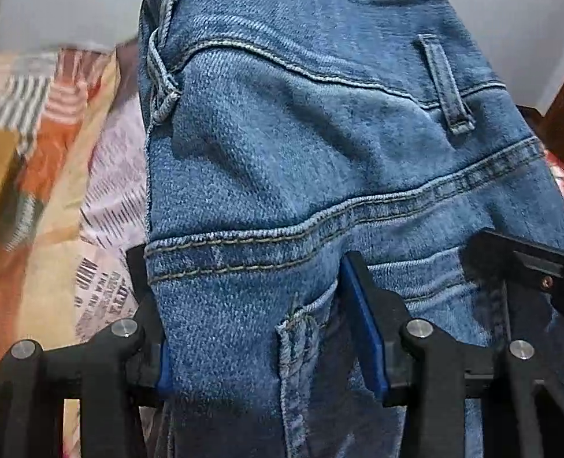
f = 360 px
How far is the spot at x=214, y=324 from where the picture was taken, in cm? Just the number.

9

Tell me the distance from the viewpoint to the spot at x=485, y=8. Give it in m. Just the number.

1.25

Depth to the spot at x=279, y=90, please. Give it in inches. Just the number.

4

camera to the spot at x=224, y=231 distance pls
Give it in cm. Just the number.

9

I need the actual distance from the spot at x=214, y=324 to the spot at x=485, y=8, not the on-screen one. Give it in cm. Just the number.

185

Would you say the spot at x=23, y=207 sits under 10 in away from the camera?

No.

